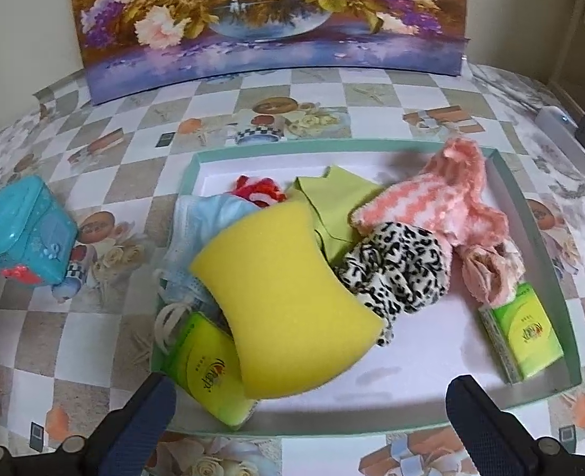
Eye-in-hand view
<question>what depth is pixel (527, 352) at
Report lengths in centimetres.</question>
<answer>around 17 cm</answer>
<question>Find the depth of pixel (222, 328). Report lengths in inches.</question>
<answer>around 8 in</answer>
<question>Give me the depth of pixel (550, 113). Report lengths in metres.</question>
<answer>around 0.32 m</answer>
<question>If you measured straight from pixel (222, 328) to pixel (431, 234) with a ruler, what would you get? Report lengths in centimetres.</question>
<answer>around 15 cm</answer>
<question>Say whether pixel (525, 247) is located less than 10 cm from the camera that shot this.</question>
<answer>no</answer>
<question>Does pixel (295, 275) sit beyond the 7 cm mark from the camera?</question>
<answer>yes</answer>
